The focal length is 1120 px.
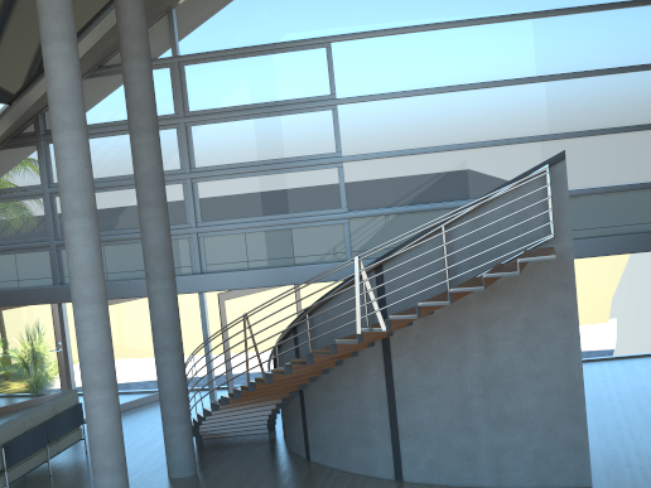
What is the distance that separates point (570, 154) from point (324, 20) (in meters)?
4.31

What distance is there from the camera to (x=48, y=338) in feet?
66.9

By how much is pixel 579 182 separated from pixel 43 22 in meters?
9.15

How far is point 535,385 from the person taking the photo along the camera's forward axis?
40.1 ft

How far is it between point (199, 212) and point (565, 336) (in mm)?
7572

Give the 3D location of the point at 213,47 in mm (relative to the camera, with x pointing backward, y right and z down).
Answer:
(-17736, -1773, -3114)

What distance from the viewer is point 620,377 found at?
17.9 m

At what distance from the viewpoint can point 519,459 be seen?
12.4m

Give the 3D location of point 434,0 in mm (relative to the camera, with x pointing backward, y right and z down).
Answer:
(-17357, 1658, -3720)

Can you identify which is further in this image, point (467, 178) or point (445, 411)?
point (467, 178)

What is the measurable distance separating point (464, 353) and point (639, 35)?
7.26 meters

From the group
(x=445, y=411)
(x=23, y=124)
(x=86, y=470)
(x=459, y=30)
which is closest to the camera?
(x=445, y=411)

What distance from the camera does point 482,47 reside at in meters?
17.3

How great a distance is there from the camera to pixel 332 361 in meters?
12.9

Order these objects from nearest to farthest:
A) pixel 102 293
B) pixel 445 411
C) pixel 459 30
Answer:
pixel 102 293, pixel 445 411, pixel 459 30

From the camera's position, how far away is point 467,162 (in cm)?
1748

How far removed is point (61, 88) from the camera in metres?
11.6

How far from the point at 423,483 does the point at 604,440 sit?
2658 millimetres

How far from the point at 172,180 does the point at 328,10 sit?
12.0ft

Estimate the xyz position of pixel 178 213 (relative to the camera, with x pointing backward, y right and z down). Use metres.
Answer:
(-18.06, -2.39, -0.49)

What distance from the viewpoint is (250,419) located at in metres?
15.3

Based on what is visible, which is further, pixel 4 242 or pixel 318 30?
pixel 4 242

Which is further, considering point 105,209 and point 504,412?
point 105,209
